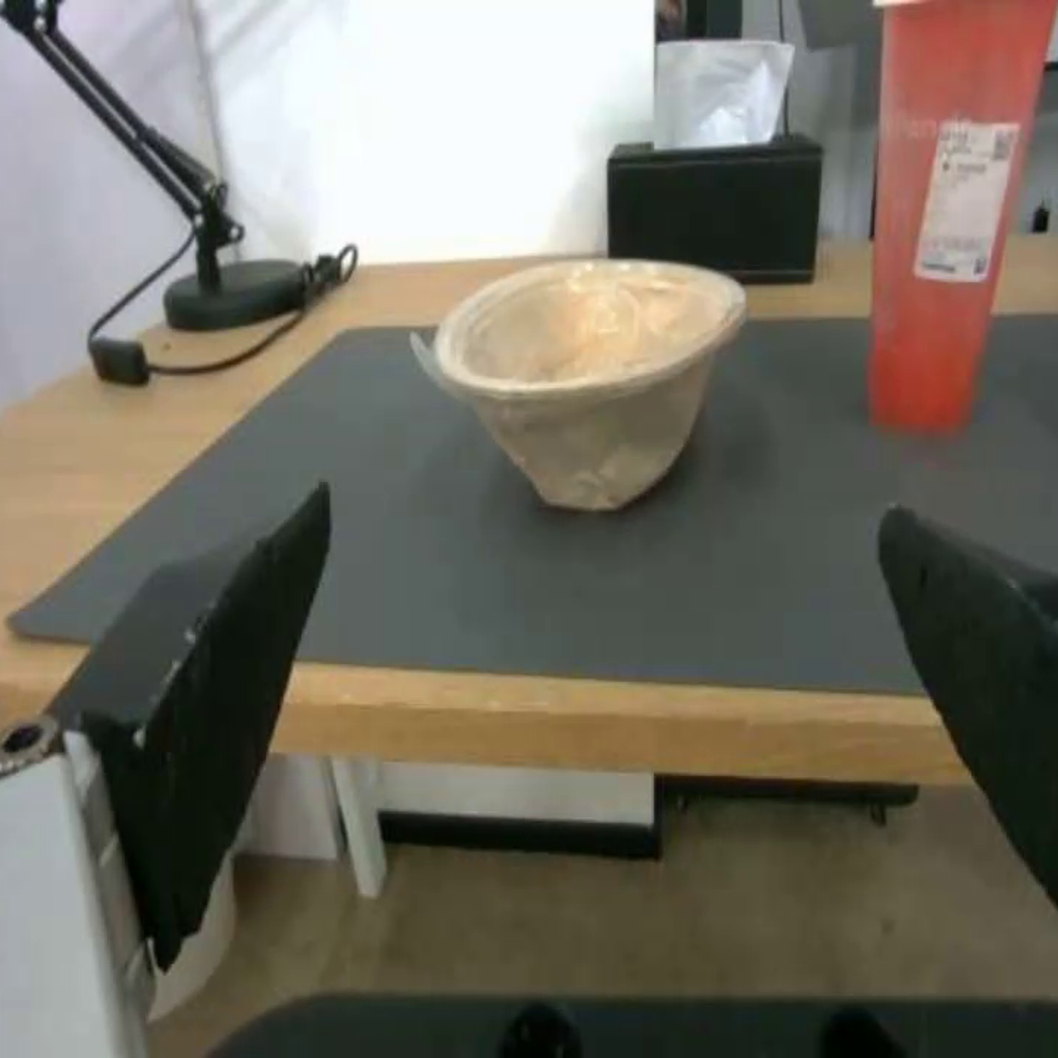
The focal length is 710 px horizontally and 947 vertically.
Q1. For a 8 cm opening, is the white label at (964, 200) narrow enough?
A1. Yes

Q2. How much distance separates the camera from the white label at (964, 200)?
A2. About 355 mm

